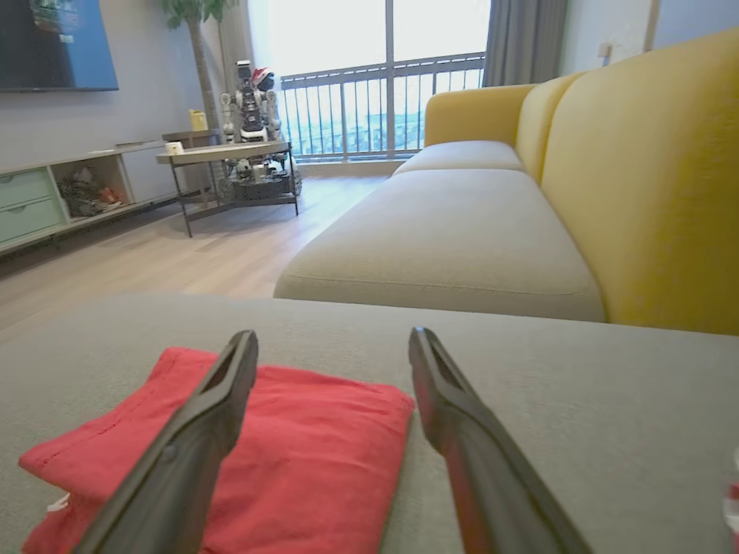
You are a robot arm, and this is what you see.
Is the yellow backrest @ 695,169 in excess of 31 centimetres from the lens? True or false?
True.
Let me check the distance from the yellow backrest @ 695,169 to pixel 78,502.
66.9 centimetres.
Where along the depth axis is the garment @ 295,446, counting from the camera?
20.7 centimetres.
